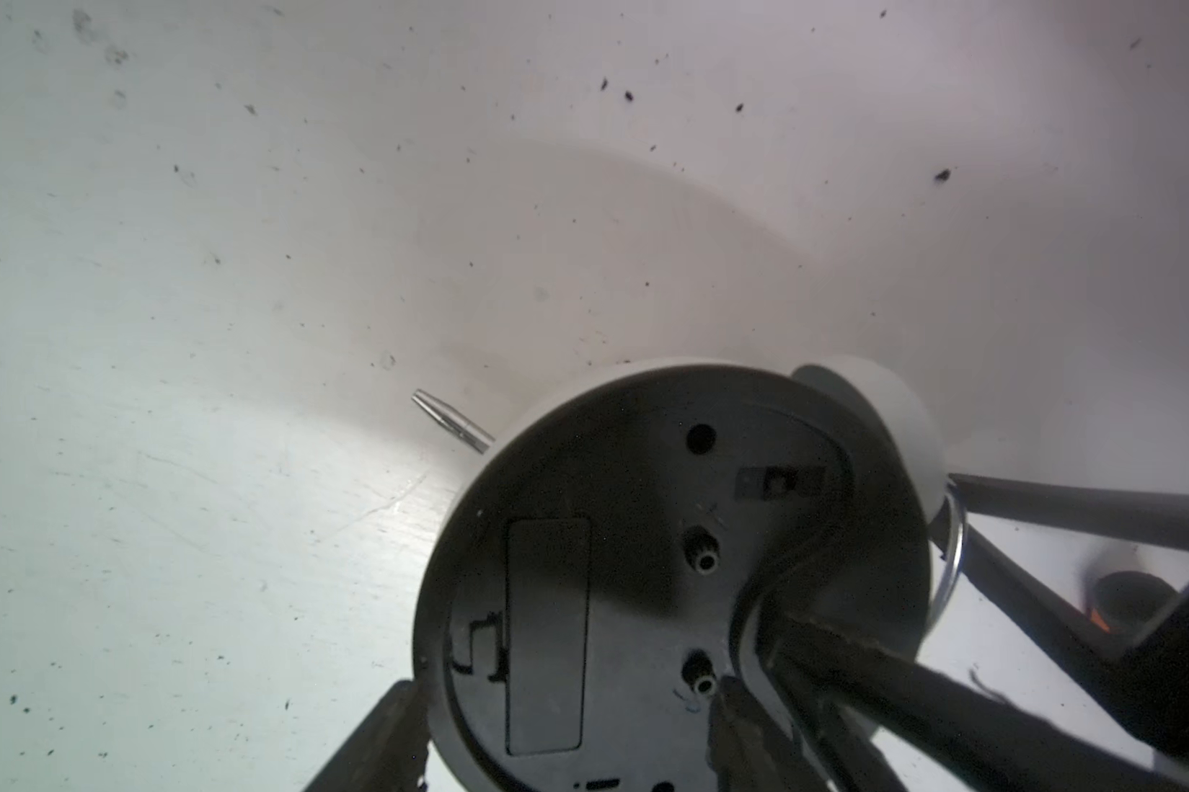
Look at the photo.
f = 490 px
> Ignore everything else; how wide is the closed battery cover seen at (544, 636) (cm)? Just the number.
1.7
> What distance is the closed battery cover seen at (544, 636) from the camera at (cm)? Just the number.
10.1
